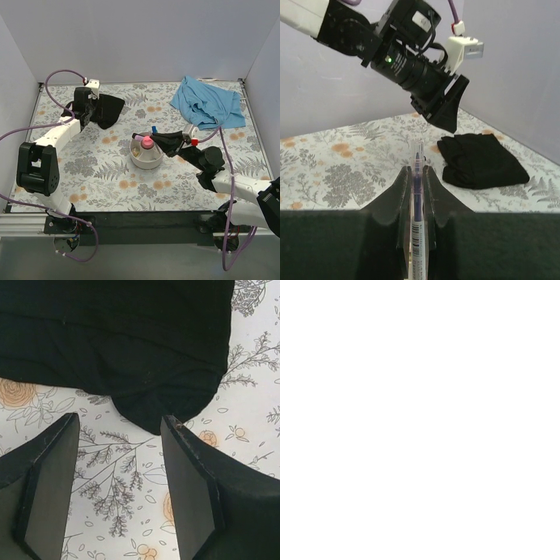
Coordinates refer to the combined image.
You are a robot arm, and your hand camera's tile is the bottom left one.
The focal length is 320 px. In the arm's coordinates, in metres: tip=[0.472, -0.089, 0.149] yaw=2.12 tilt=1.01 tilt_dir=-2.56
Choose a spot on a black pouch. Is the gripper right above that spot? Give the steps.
Black pouch: pixel (104, 299)
Where the gripper would land: (127, 423)
Gap right in the image ≈ -0.019 m
Gap up in the image ≈ 0.102 m
Image right, in the arm's axes = (cos(yaw), sin(yaw)) = (cos(2.12), sin(2.12)) = (-0.522, 0.853)
Image up, in the arm's axes = (-sin(yaw), cos(yaw)) = (-0.853, -0.522)
Move = gap right × image right + gap up × image up = -0.019 × (-0.522, 0.853) + 0.102 × (-0.853, -0.522) = (-0.077, -0.069) m
Goal = tip + move = (0.472, -0.089) + (-0.077, -0.069) = (0.395, -0.158) m
Distance to move = √((-0.077)² + (-0.069)²) = 0.103 m
Lined up (within 0.02 m)? 0.103 ≥ 0.02, so no
